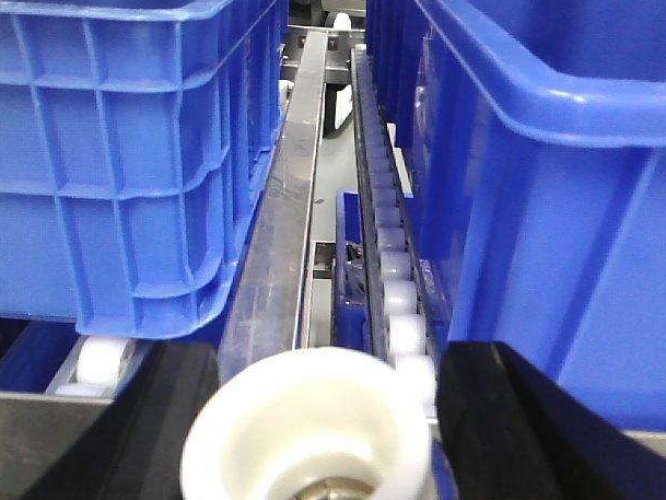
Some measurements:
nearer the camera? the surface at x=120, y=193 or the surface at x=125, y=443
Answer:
the surface at x=125, y=443
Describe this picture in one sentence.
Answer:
A round white object sits between two dark, blurry gripper fingers in the foreground, with large blue plastic bins on either side of metal rails and a row of white rollers behind it.
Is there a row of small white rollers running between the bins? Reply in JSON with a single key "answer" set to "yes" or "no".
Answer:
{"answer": "yes"}
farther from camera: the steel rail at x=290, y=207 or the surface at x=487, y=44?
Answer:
the steel rail at x=290, y=207
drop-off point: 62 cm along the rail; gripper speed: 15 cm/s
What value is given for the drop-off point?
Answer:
62 cm along the rail
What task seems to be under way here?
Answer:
The gripper seems to be picking up or placing a round white object near some blue bins.
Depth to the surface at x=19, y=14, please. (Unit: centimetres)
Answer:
20.6 cm
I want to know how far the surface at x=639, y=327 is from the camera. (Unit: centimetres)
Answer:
23.7 cm
